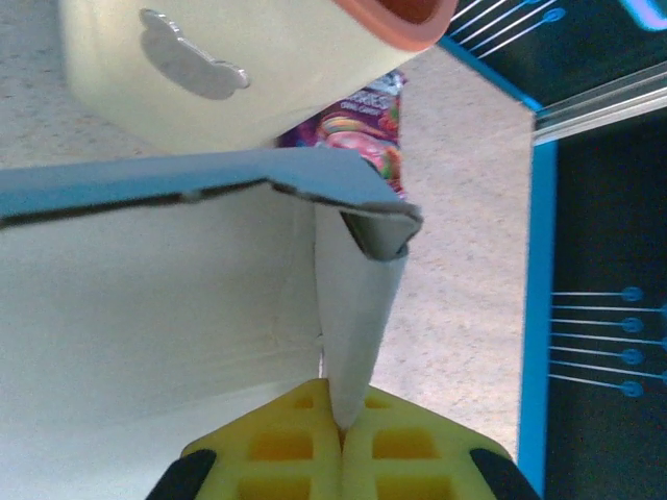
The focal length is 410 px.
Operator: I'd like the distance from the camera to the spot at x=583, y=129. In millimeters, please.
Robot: Somewhere near 570 millimeters.
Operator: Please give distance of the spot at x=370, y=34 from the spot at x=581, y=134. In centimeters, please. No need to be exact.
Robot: Around 58 centimeters.
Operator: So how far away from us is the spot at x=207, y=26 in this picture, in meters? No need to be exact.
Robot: 0.15 meters.
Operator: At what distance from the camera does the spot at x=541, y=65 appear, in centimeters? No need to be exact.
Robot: The depth is 51 centimeters.
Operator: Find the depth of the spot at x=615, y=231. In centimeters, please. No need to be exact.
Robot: That's 52 centimeters.
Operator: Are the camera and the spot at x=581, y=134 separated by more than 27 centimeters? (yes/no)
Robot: Yes
